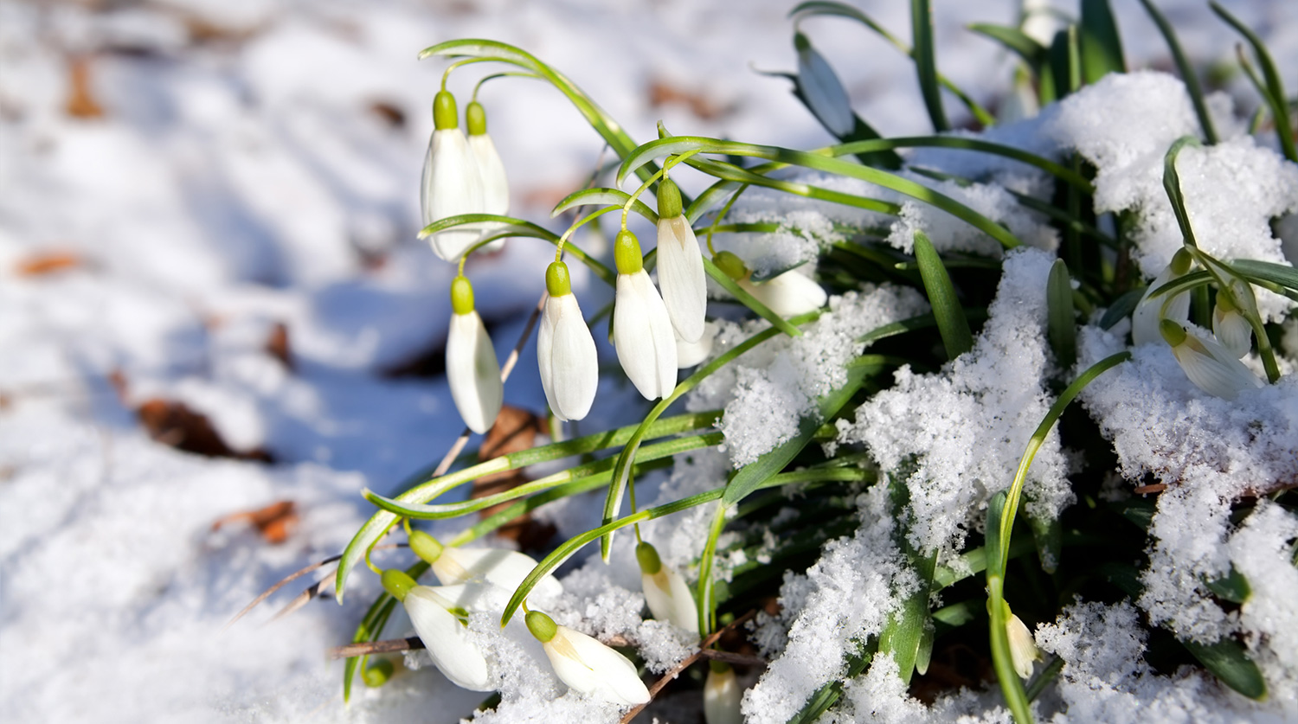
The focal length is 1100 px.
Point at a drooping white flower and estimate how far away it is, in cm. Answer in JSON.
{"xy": [641, 324], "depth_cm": 15.6}
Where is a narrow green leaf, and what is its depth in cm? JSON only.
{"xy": [942, 298], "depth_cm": 17.7}
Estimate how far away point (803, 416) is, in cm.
18.3
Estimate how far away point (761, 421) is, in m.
0.184
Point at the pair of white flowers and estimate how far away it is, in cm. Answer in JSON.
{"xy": [461, 176], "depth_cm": 18.4}
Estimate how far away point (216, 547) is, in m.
0.248
